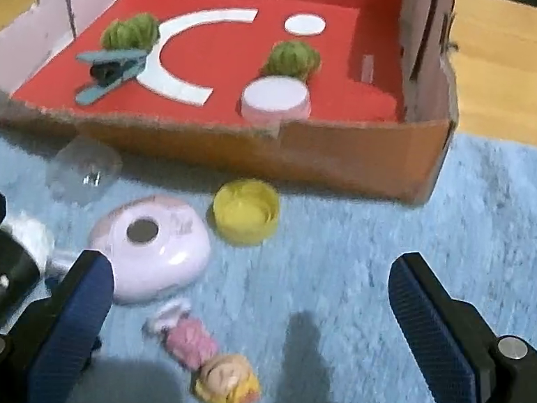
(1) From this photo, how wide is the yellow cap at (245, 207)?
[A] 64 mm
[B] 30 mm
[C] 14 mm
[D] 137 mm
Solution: [B]
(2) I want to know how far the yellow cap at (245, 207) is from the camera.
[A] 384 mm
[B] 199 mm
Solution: [B]
